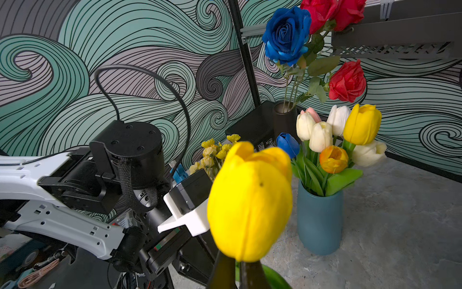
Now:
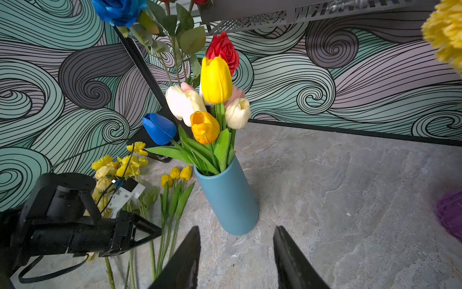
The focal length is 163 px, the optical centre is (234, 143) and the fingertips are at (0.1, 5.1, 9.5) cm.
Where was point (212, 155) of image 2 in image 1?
[325, 179]
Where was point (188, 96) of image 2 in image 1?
[323, 128]
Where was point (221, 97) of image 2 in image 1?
[364, 141]
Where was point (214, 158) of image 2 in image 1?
[325, 182]
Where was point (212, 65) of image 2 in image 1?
[366, 114]
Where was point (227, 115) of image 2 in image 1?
[356, 152]
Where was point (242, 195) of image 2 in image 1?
[333, 221]
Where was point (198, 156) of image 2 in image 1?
[309, 175]
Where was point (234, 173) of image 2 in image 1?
[336, 201]
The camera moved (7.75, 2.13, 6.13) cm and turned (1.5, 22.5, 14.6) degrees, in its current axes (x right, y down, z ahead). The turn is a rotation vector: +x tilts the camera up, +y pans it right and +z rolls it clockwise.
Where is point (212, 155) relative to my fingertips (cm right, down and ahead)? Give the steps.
Match in image 1: (325, 179)
Lens distortion: small
With the camera's turn undone = (325, 179) rotated by (-1.5, -22.5, -14.6) degrees = (259, 165)
Shift in x = 259 − 212 = 47 px
Pixels from centre = 259 − 234 = 25 px
Depth = (focal length × move right − pixels from centre × move ahead) / shift = (163 × 7.75 − 25 × 6.13) / 47 = (1263.25 − 153.25) / 47 = 1110 / 47 = 23.6 cm
Right of the camera = (x − centre x) × depth / focal length = (212 − 234) × 23.6 / 163 = -3.2 cm
Down from the camera = (y − centre y) × depth / focal length = (155 − 143) × 23.6 / 163 = 1.7 cm
Offset = (right, down, depth) − fingertips = (-3.2, 1.7, 23.6) − (0.1, 5.1, 9.5) = (-3.3, -3.4, 14.1) cm
Between the fingers? no
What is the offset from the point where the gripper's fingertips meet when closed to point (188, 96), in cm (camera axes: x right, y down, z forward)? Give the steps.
Match in image 1: (323, 128)
Lens distortion: small
With the camera's turn undone = (323, 128) rotated by (-1.5, -22.5, -14.6) degrees = (247, 122)
Shift in x = 247 − 188 = 59 px
Pixels from centre = 247 − 234 = 13 px
Depth = (focal length × move right − pixels from centre × move ahead) / shift = (163 × 7.75 − 13 × 6.13) / 59 = (1263.25 − 79.69) / 59 = 1183.56 / 59 = 20.1 cm
Right of the camera ≈ -5.7 cm
Down from the camera ≈ -5.3 cm
Offset = (right, down, depth) − fingertips = (-5.7, -5.3, 20.1) − (0.1, 5.1, 9.5) = (-5.8, -10.4, 10.6) cm
Between the fingers? no
